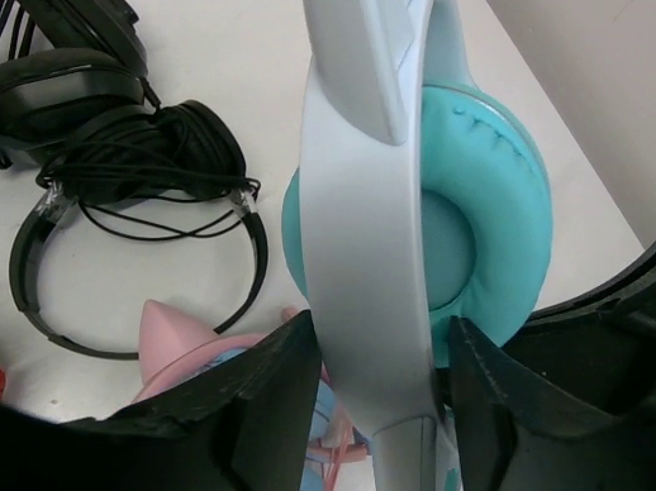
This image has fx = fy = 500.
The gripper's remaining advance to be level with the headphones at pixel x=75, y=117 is 17.4 cm.
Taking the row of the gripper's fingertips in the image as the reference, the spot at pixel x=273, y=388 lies below it.
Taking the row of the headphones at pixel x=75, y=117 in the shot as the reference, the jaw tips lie below it.
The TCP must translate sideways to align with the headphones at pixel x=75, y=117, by 19.1 cm to the left.
